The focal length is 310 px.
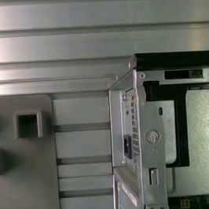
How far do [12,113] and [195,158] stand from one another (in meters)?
0.224

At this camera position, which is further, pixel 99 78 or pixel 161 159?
pixel 99 78

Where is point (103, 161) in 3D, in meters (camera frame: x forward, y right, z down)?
(0.379, -0.002, 0.069)

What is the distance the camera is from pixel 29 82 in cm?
37.4

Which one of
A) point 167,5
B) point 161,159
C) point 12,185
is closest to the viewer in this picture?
point 161,159

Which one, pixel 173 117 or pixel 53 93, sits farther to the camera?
pixel 53 93

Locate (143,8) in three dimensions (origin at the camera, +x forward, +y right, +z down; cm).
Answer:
(39.3, 4.8, -12.0)

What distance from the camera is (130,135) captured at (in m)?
0.331

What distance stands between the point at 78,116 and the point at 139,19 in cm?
14.3

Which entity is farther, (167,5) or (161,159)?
(167,5)

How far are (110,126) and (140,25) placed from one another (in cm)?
13.1

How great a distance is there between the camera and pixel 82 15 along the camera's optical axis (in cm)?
38.5

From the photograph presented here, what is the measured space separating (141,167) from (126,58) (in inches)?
8.01

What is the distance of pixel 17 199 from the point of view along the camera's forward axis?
0.360 metres

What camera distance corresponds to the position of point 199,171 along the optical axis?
0.743ft

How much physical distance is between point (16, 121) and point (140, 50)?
174 mm

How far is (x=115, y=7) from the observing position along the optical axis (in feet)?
1.277

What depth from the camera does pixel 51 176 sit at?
1.199 feet

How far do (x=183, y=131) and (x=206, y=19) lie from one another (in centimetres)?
23.5

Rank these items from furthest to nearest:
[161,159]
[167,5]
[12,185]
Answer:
[167,5], [12,185], [161,159]

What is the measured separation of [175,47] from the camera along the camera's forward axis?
0.394 metres

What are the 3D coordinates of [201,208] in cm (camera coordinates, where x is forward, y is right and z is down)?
(36.8, 11.3, 12.2)

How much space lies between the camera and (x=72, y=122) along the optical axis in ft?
1.237
